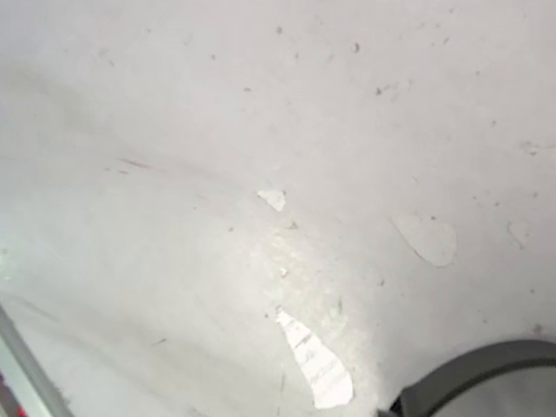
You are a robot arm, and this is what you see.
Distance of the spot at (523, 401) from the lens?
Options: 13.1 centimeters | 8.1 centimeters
13.1 centimeters
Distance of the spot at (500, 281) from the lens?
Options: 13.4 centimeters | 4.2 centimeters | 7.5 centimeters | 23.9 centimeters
13.4 centimeters
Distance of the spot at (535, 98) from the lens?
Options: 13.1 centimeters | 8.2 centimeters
13.1 centimeters
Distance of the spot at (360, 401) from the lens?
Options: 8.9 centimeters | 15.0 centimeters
15.0 centimeters
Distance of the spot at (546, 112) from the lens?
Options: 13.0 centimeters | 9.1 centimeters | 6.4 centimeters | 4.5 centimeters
13.0 centimeters
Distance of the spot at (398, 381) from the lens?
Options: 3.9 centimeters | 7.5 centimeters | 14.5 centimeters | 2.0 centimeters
14.5 centimeters
